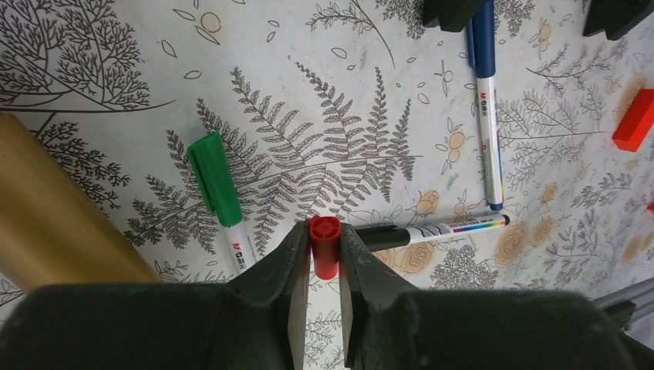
[INFO] 3D distance between the red cap located at (324, 250) and the green pen located at (219, 189): 5.4 centimeters
[INFO] nearer to lens (the red cap located at (324, 250) / the spot at pixel (571, 211)): the red cap located at (324, 250)
[INFO] Euclidean distance the spot at pixel (229, 316) to the spot at pixel (204, 272): 13.5 centimeters
[INFO] depth to the green pen located at (219, 189): 14.4 centimeters
